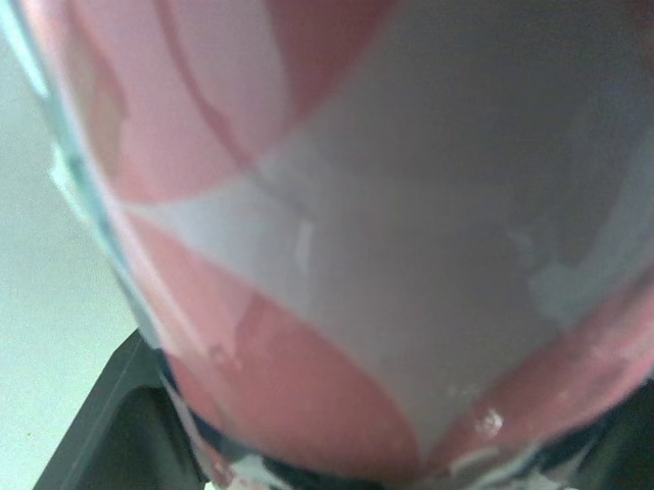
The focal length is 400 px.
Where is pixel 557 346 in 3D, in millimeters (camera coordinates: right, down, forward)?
(36, 16, 62)

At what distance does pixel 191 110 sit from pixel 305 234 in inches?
0.88

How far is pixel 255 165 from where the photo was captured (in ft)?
0.174

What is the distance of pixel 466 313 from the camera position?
0.190ft

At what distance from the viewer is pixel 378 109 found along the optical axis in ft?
0.159

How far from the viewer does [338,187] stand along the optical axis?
2.06 inches

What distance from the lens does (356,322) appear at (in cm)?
5.6

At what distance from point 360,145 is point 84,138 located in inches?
1.78

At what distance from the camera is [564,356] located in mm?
62

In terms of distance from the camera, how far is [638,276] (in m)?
0.067

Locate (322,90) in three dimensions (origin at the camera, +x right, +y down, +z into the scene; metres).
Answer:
(-0.001, -0.019, 0.048)

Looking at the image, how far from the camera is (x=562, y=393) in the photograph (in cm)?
5.8

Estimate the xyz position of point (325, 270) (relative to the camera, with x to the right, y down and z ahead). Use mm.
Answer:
(0, 3, 55)

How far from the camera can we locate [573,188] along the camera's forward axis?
0.057 metres

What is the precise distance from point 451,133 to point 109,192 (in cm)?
5.2
